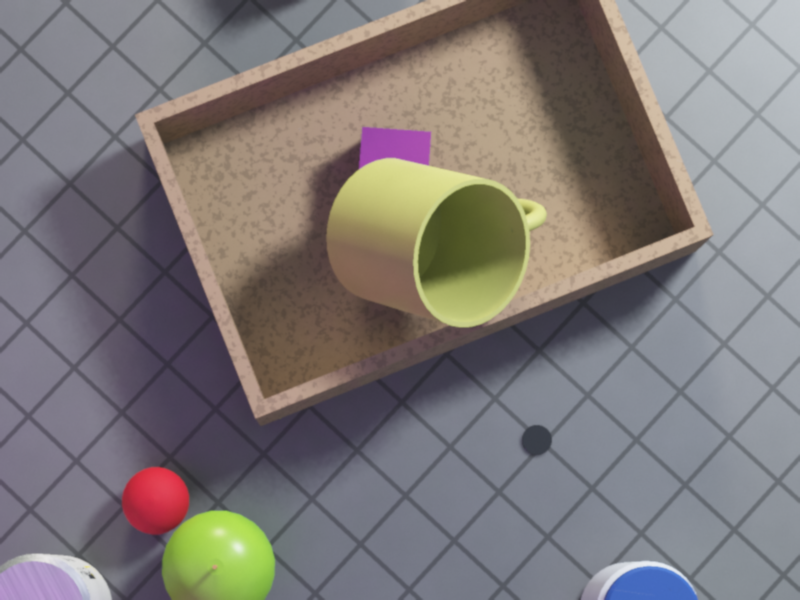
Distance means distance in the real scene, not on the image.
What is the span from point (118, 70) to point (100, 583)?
0.330m

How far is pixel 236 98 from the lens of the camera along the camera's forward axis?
1.469 meters

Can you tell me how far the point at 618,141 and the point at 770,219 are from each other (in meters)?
0.110

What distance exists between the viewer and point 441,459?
4.910 ft

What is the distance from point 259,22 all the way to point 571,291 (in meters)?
0.277

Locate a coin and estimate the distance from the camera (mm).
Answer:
(536, 439), 1497 mm

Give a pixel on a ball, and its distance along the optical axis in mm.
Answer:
(155, 500), 1449 mm

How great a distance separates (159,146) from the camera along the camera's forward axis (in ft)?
4.727

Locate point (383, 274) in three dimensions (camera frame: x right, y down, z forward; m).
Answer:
(-0.010, -0.015, 1.389)

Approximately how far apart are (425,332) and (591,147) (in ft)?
0.526

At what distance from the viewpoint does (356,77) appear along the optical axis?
1521 mm

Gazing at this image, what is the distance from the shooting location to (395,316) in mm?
1504

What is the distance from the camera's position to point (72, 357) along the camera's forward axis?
150.0cm

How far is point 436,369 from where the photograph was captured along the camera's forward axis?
59.18 inches

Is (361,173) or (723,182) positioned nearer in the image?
(361,173)

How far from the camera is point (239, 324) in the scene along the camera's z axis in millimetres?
1501

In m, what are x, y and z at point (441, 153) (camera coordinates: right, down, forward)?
(0.027, -0.094, 1.516)
